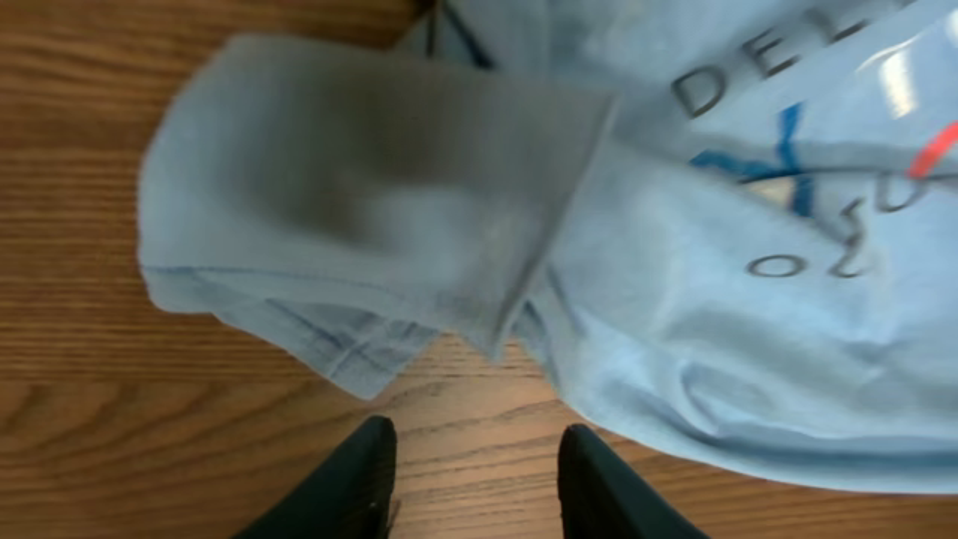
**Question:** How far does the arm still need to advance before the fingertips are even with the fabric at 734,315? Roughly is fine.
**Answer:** I'd say 6 centimetres.

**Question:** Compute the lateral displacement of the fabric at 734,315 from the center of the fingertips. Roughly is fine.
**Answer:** Around 8 centimetres to the right.

